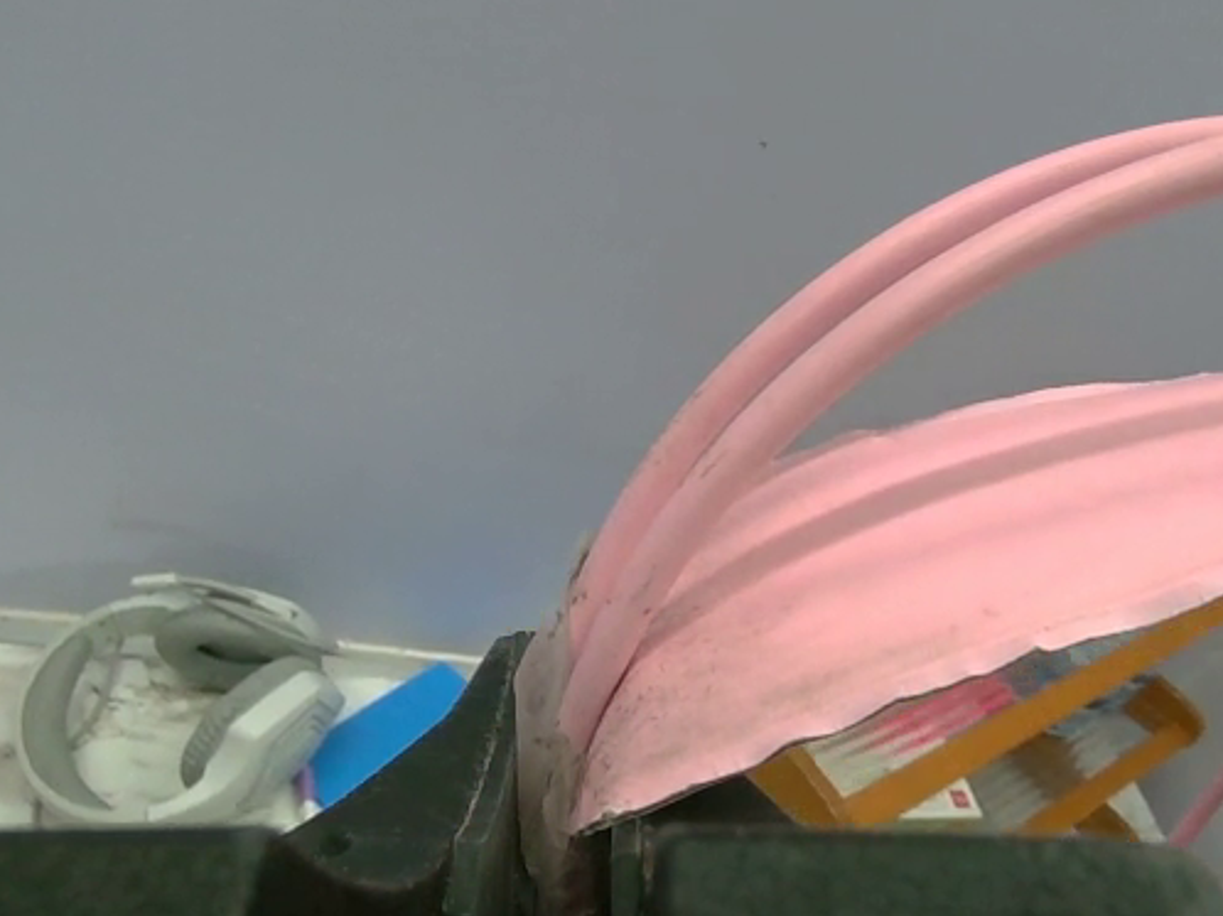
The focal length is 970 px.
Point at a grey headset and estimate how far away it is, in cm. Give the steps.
Position in the image: (244, 644)
Edges: (23, 699), (342, 699)
Span in pixels = 342 - 23 = 319 px
Physical span: about 21.1 cm
Depth = focal length * physical span / span in pixels = 970 * 21.1 / 319 = 64.2 cm
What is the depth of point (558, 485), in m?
0.698
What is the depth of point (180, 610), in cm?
69.1
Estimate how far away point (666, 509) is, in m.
0.100
